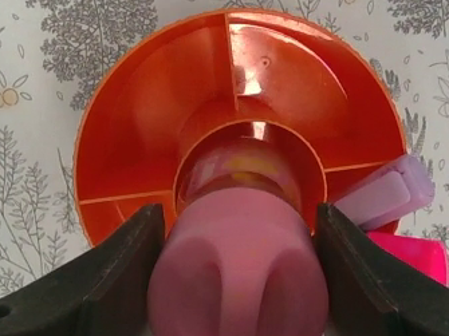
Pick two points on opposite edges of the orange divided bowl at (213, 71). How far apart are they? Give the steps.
True size ≈ 13.6 cm
Edges: (78, 134), (394, 107)
Size in the image = √((394 - 78)² + (134 - 107)²) = 317 px
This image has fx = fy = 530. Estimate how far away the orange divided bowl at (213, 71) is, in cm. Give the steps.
Depth = focal length · true size / size in the image = 530 · 13.6 / 317 = 22.7 cm
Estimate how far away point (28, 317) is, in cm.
6.9
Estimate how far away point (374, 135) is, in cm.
24.7
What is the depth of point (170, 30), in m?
0.220
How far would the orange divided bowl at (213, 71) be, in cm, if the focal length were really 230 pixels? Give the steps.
Depth = focal length · true size / size in the image = 230 · 13.6 / 317 = 9.9 cm
